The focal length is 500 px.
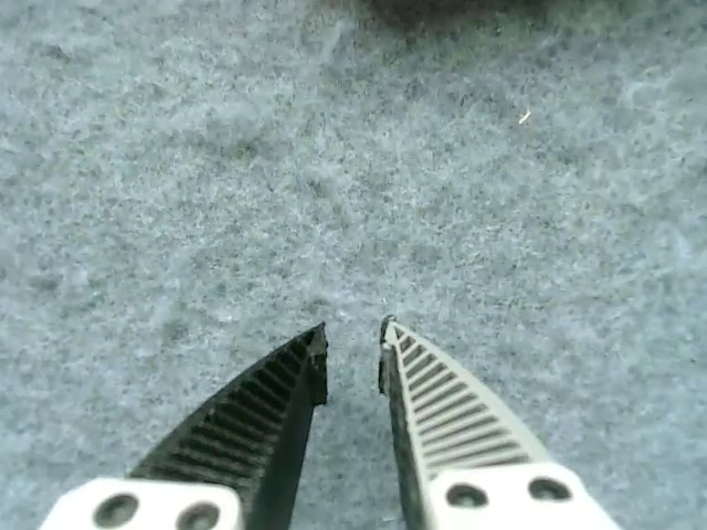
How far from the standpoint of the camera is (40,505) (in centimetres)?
13.8

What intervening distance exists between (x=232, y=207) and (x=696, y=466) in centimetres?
14.3

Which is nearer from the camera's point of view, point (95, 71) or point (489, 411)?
point (489, 411)

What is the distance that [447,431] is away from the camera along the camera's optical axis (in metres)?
0.10

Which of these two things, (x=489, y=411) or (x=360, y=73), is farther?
(x=360, y=73)

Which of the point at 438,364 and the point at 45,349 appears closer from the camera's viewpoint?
the point at 438,364

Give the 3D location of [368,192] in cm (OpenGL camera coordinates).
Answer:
(0.4, 2.0, -14.0)

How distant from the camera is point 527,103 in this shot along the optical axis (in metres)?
0.14

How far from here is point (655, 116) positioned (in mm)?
139

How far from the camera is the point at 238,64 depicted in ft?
0.48

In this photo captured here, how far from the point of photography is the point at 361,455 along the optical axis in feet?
0.44

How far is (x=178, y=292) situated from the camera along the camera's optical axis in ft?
0.46

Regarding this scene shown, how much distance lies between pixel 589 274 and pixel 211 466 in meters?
0.11

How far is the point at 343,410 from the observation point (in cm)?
13.6

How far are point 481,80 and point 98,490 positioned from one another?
0.434 ft

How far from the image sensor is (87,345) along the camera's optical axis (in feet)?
0.46

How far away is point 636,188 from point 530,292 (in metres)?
0.04

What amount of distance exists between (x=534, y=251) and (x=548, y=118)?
0.124 feet

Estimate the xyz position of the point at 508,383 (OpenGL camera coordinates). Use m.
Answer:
(0.042, -0.032, -0.134)

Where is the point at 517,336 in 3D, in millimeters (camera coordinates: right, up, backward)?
(45, -20, -135)

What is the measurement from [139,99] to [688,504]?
0.19 meters
